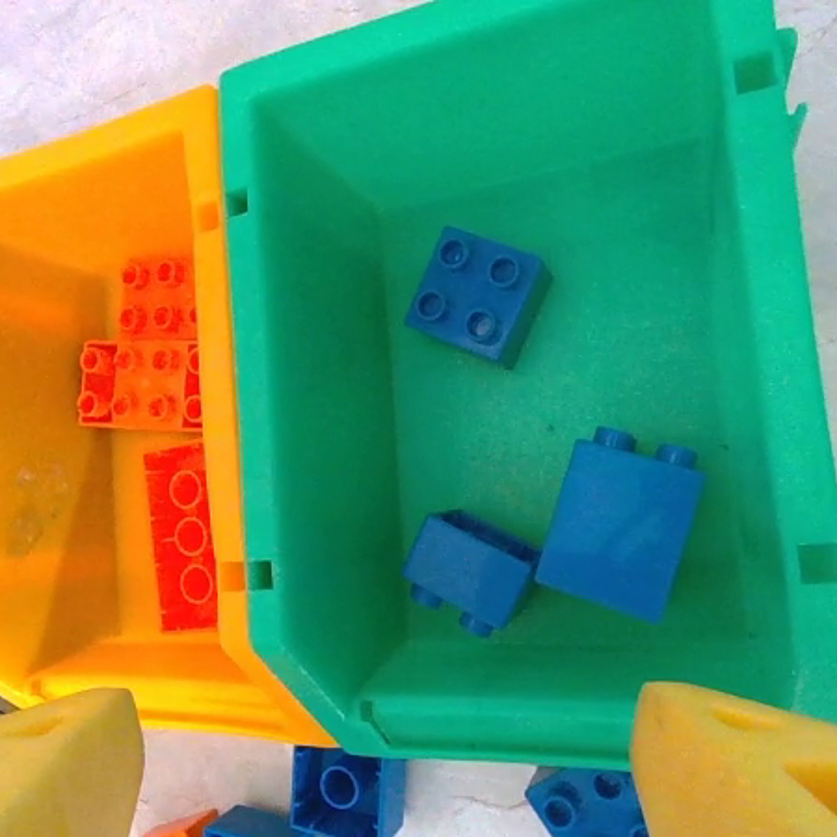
Locate the blue lego at pixel (x=482, y=289) first; is the blue brick at pixel (x=346, y=798) on its left or right side in the image?
Answer:
left
When the blue brick at pixel (x=346, y=798) is moved to the blue lego at pixel (x=482, y=289), is the motion up or down in the image?
Answer:
up
Is the blue lego at pixel (x=482, y=289) more than 6 centimetres wide from edge to edge?
Answer:
no
